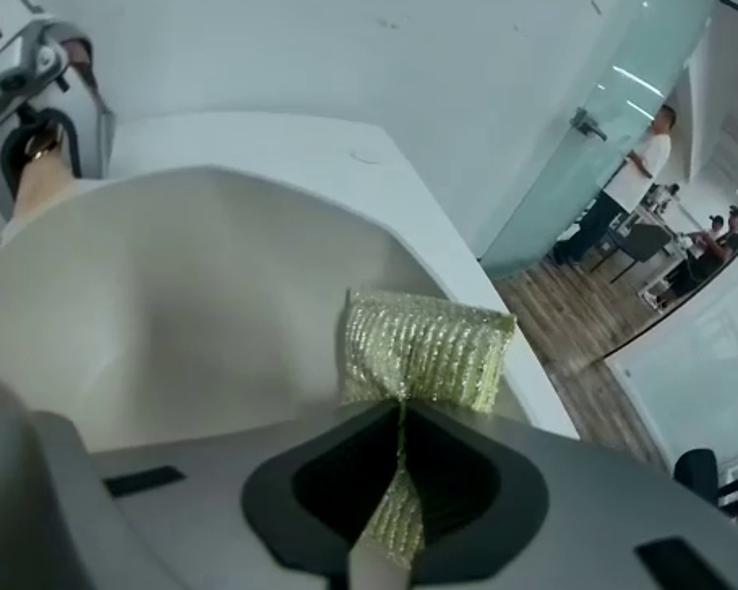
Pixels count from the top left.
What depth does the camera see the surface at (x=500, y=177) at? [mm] That's 881 millimeters.
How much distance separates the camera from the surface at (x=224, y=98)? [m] Estimated at 0.407 meters.
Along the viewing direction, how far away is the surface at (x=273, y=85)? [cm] Approximately 42.2 centimeters.
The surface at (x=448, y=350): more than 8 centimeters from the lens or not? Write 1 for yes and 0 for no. 1
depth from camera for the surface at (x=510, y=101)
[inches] Looks like 23.2 inches.
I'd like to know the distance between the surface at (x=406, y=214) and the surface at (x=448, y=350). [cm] approx 24.3 centimeters
